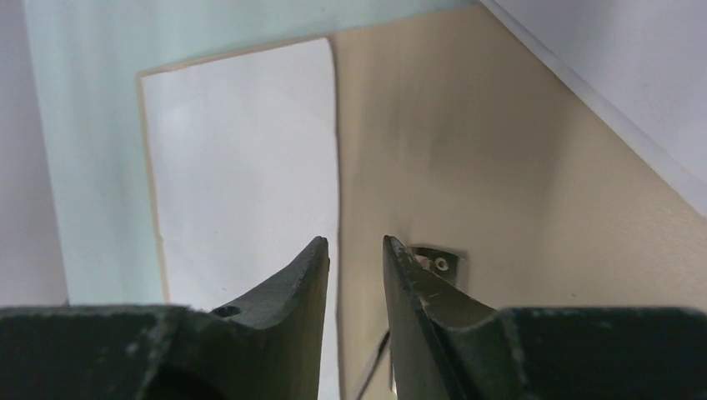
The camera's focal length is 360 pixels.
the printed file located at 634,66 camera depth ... 114 mm
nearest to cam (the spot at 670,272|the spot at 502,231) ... the spot at 670,272
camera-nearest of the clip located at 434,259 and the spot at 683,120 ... the spot at 683,120
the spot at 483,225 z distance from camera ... 152 mm
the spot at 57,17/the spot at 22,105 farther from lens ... the spot at 22,105
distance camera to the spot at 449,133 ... 154 mm
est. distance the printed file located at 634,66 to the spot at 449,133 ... 66 mm
